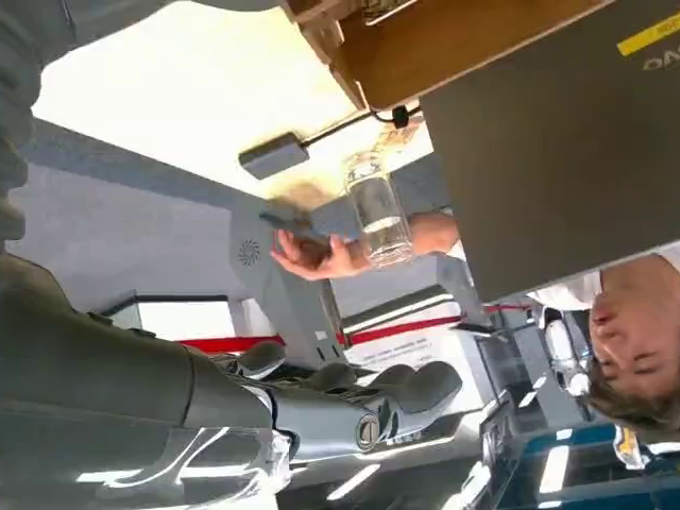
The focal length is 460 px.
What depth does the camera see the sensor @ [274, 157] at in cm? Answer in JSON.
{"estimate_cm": 53.2}

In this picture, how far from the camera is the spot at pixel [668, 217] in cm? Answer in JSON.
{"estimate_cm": 27.2}

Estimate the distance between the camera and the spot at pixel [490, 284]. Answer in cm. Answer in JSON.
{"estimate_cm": 31.8}

